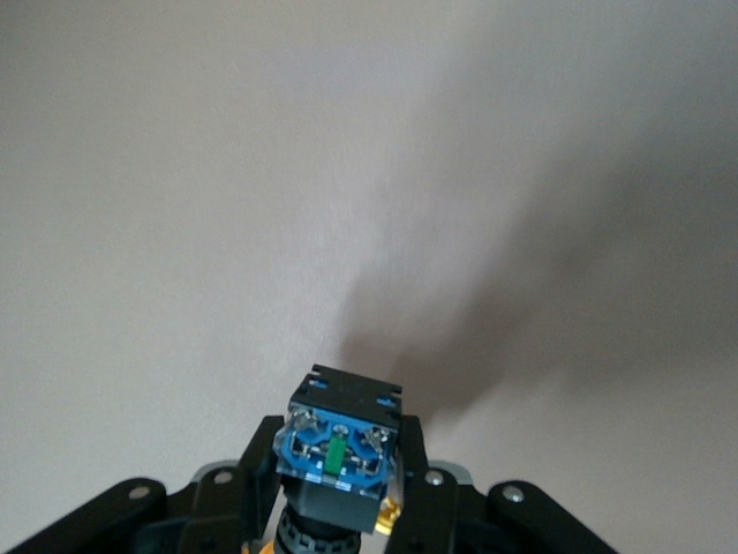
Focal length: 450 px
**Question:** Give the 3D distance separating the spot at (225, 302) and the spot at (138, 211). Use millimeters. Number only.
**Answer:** 58

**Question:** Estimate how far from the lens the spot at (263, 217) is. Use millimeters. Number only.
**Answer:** 189

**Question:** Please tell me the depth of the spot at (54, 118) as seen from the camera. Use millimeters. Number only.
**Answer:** 203

